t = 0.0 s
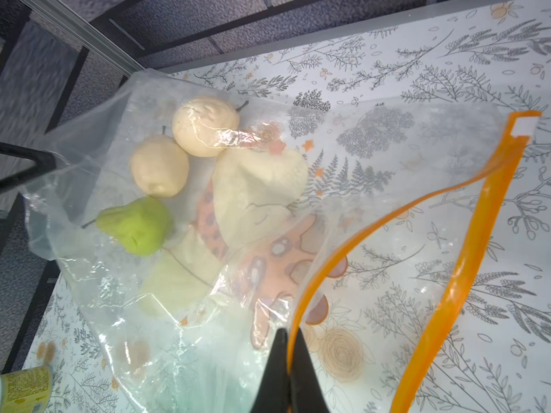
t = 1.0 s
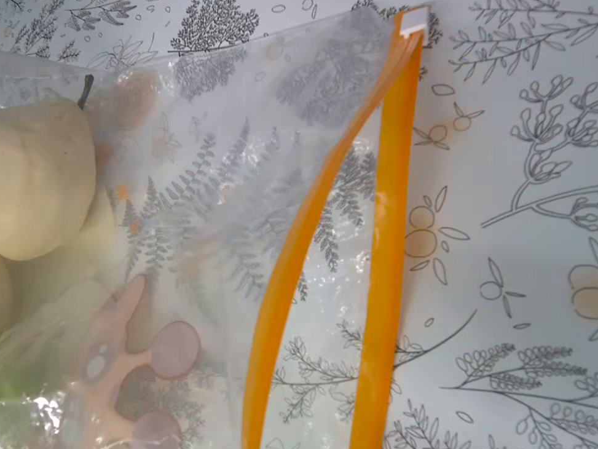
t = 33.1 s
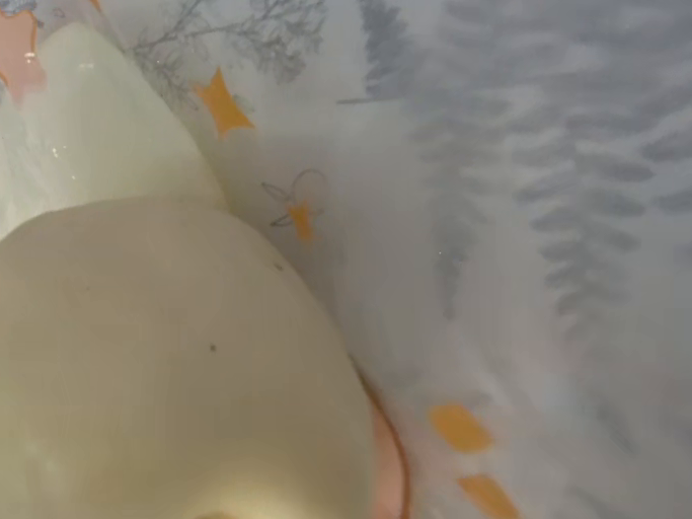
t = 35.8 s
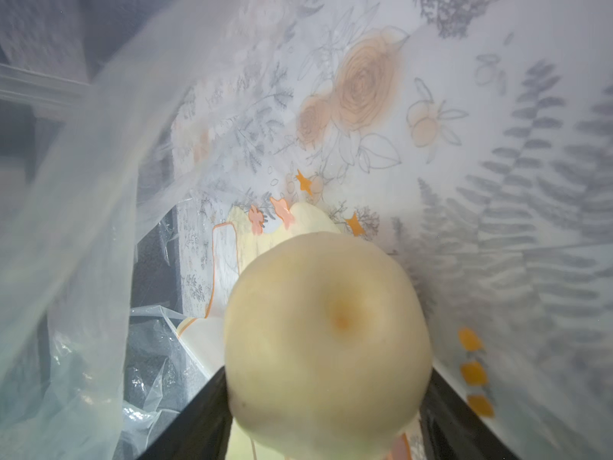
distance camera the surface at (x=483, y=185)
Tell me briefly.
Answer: The depth of the surface at (x=483, y=185) is 8.4 cm.
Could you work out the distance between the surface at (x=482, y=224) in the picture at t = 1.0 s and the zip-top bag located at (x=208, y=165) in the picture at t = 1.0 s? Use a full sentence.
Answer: The real-world distance between the surface at (x=482, y=224) in the picture at t = 1.0 s and the zip-top bag located at (x=208, y=165) in the picture at t = 1.0 s is approximately 13.6 cm.
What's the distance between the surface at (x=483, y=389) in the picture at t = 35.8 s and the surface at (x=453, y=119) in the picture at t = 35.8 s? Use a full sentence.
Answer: The actual distance between the surface at (x=483, y=389) in the picture at t = 35.8 s and the surface at (x=453, y=119) in the picture at t = 35.8 s is close to 9.1 cm.
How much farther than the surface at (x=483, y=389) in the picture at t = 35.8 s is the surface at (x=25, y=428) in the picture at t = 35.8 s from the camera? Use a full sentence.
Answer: The surface at (x=25, y=428) in the picture at t = 35.8 s is more remote from the camera than the surface at (x=483, y=389) in the picture at t = 35.8 s by 30.4 cm.
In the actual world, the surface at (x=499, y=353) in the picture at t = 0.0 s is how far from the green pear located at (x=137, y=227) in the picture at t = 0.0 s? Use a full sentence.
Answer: The estimated distance from the green pear located at (x=137, y=227) in the picture at t = 0.0 s to the surface at (x=499, y=353) in the picture at t = 0.0 s is 34.8 cm.
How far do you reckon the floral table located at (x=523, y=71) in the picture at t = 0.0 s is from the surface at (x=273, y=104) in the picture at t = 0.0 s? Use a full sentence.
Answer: The distance from the floral table located at (x=523, y=71) in the picture at t = 0.0 s to the surface at (x=273, y=104) in the picture at t = 0.0 s is 25.6 cm.
